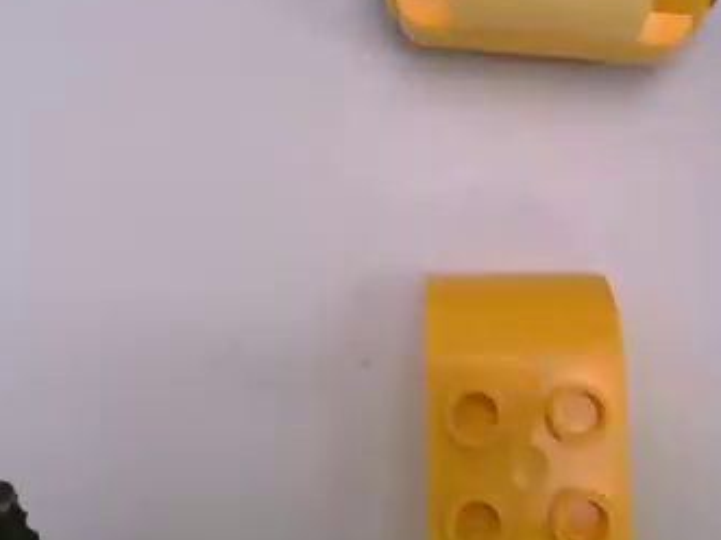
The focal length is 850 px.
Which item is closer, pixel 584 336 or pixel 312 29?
pixel 584 336

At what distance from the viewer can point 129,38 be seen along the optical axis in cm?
16.6

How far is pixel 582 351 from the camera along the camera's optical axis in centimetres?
13.1

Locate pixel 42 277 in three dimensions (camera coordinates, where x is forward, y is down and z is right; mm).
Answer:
(162, 1, -58)

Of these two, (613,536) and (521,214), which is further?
(521,214)

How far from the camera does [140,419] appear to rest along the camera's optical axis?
0.514ft

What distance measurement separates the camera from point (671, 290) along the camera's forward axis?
151 millimetres

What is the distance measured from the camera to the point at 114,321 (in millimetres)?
159

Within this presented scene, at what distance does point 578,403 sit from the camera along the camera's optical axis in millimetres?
130

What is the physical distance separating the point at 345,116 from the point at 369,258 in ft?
0.090

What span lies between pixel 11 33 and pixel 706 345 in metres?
0.144

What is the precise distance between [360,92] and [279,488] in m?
0.074

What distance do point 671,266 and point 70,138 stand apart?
4.52 inches

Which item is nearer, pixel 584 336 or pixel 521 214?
pixel 584 336

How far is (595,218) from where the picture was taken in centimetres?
15.3

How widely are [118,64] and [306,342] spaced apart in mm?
65

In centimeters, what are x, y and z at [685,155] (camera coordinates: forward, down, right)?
(15.3, -2.1, 6.1)

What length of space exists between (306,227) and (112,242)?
36 millimetres

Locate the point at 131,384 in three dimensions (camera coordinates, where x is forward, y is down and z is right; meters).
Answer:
(0.158, 0.020, -0.041)

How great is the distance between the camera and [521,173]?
156mm

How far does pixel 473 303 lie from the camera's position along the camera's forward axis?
13.9cm
